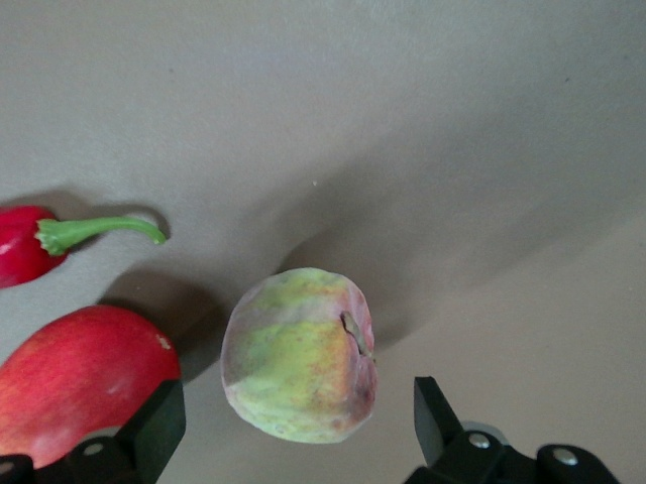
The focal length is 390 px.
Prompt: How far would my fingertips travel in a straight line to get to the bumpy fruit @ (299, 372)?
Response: Distance is 0.9in.

